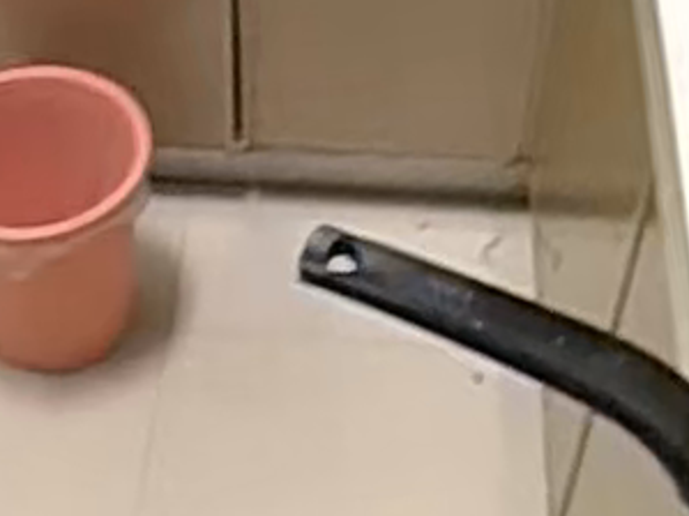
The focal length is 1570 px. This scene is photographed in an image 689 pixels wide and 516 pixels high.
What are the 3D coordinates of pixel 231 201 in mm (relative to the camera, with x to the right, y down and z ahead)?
(-132, -66, 1821)

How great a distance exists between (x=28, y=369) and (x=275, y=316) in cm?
28.2

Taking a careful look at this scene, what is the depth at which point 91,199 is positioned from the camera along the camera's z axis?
4.711 ft

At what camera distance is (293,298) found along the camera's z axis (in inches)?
69.34

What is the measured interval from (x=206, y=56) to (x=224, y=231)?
0.21m

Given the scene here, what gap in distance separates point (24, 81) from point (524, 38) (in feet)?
1.68

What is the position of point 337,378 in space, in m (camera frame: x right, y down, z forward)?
(-0.008, 0.134, 1.739)

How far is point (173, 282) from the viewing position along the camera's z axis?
1704 mm

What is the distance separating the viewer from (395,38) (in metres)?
1.66

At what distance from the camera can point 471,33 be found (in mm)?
1640

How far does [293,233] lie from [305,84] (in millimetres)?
176

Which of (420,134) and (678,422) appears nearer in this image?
(678,422)

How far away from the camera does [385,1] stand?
163.0 centimetres

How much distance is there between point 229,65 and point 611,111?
41.3 cm

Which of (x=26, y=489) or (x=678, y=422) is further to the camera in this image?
(x=26, y=489)

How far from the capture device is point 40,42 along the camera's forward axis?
5.710ft

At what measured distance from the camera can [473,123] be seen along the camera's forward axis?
1.72 metres

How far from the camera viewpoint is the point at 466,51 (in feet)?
5.44

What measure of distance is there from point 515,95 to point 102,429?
569 millimetres

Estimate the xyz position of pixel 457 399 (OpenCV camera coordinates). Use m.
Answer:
(0.122, 0.153, 1.697)

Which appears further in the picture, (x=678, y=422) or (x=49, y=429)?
(x=49, y=429)
